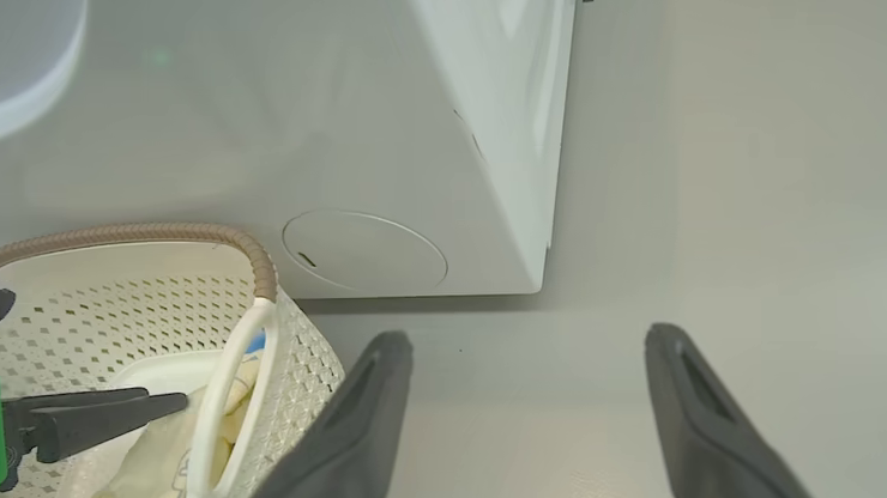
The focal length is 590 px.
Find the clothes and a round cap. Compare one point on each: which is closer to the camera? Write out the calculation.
Clothes: at (137, 492), depth ≈ 30.7 cm
Round cap: at (363, 251), depth ≈ 38.4 cm
Compare the depths: 30.7 < 38.4
Closer to the camera: clothes
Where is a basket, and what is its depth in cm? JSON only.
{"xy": [122, 236], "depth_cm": 38.3}
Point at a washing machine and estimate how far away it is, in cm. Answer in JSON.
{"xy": [387, 54], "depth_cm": 23.9}
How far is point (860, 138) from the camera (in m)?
0.440
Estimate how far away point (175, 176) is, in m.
0.332
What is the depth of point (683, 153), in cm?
47.2
